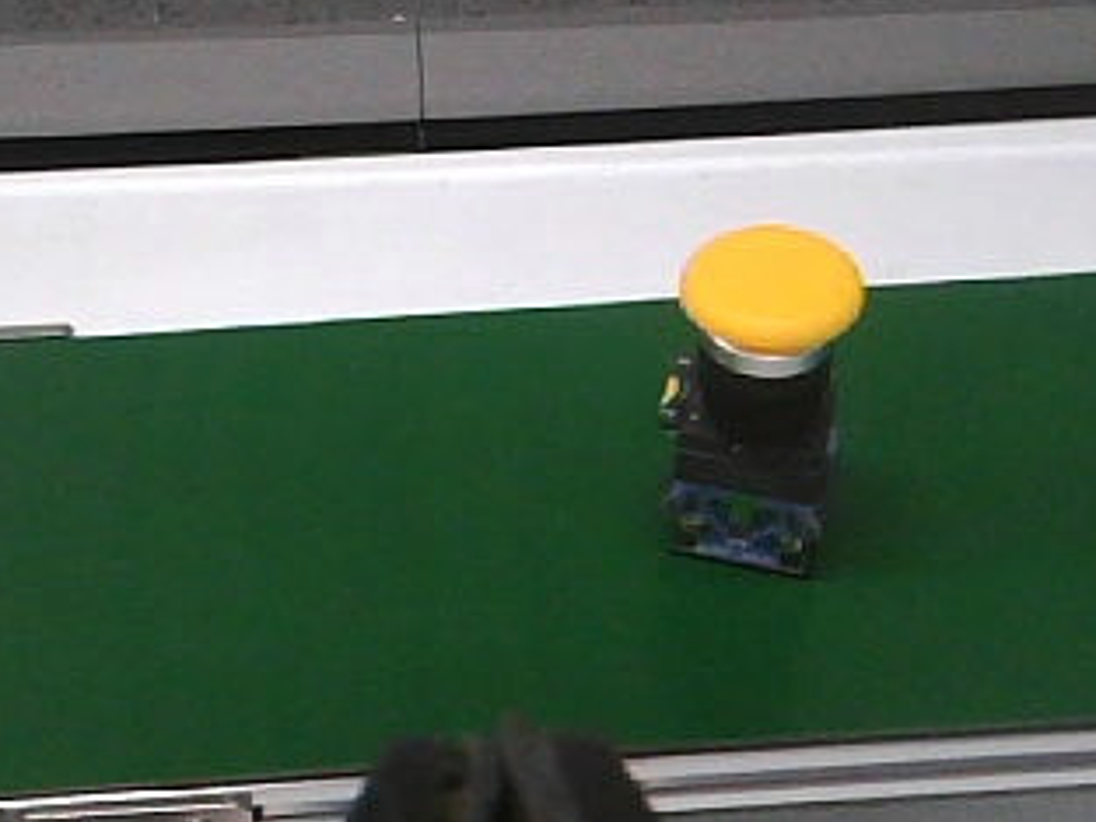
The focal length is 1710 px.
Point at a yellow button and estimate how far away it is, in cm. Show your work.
Pixel: (775, 288)
Edge pixels: (681, 290), (863, 290)
Size in the image = 863 − 681 = 182 px
Physical size ≈ 3.7 cm
Distance = focal length × physical size / size in the image = 1710 × 3.7 / 182 = 34.8 cm
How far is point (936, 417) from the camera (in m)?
0.434
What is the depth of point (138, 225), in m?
0.615
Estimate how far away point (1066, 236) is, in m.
0.599
